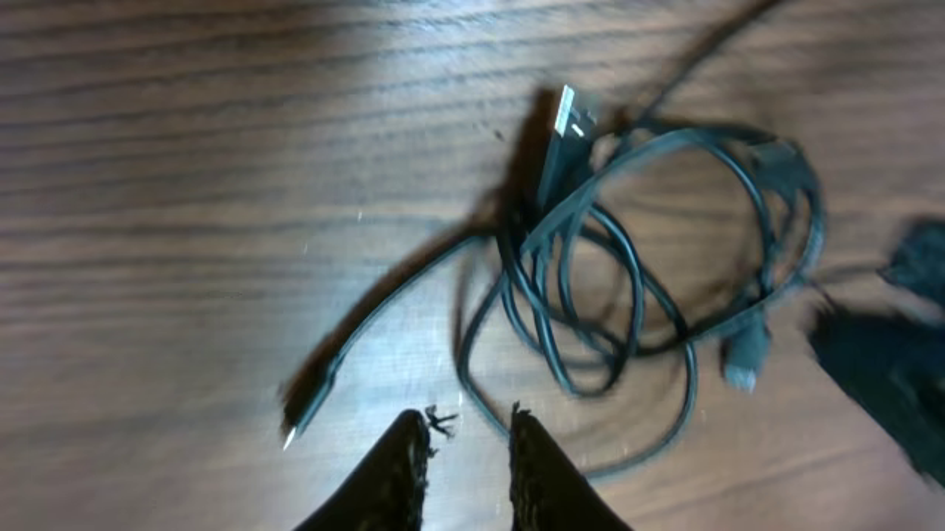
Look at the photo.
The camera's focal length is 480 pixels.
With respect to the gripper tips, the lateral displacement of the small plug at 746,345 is 4.7 in right.
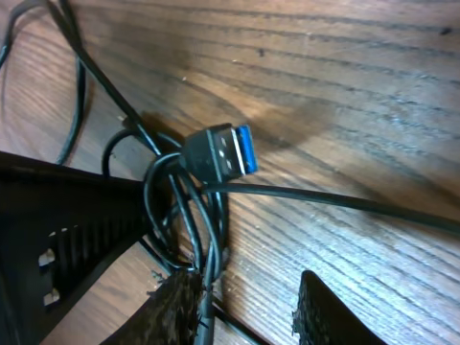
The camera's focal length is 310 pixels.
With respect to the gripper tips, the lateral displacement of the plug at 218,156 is 0.4 in left.
